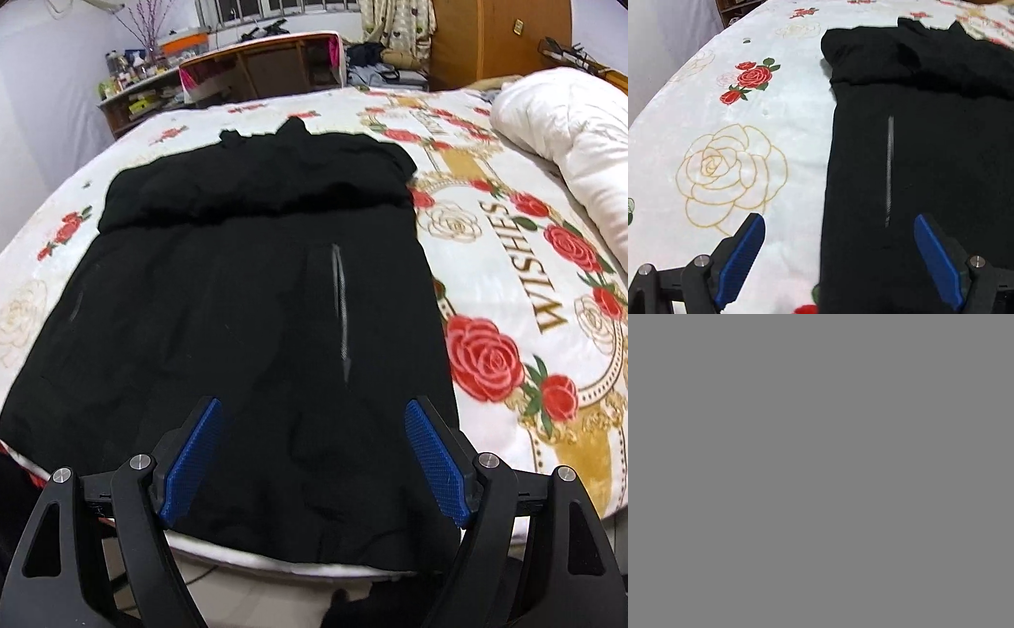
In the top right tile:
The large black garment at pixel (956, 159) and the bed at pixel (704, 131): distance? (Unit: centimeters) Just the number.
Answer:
40.1
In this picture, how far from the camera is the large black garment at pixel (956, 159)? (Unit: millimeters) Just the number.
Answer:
237
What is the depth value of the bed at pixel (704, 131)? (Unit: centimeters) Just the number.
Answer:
35.9
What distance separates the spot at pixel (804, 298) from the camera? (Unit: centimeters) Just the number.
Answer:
19.6
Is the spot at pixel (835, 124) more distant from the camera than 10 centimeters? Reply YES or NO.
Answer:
YES
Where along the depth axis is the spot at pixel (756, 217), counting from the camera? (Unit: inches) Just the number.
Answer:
4.3
